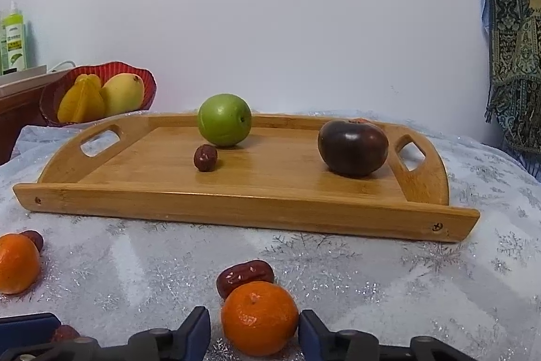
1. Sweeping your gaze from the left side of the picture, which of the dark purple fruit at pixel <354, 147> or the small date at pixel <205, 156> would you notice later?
the dark purple fruit
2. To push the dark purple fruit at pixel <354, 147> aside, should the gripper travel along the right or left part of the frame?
right
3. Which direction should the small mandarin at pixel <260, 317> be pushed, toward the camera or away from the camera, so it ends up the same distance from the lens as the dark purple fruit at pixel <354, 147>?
away from the camera
